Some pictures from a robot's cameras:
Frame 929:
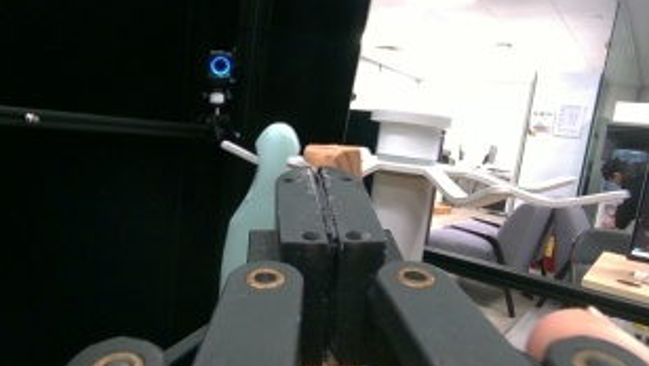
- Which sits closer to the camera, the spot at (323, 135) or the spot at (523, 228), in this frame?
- the spot at (323, 135)
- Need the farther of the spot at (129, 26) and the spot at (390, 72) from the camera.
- the spot at (390, 72)
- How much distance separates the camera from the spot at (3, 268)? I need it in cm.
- 96 centimetres
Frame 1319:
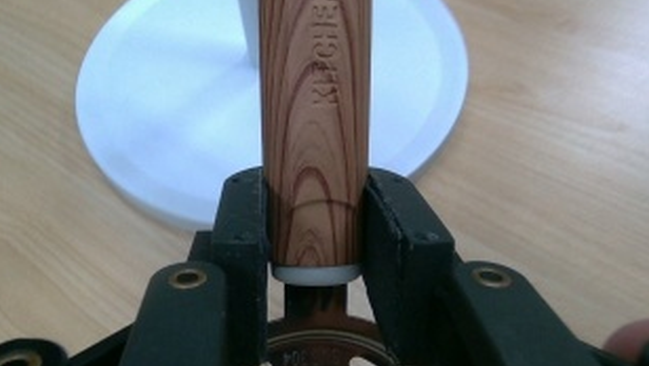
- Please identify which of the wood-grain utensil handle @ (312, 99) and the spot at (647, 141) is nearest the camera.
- the wood-grain utensil handle @ (312, 99)
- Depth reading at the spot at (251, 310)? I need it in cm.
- 8 centimetres
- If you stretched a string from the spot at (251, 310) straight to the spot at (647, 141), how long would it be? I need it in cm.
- 22 centimetres
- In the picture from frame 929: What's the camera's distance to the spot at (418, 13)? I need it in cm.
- 462 centimetres
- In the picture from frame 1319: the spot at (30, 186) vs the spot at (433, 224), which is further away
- the spot at (30, 186)
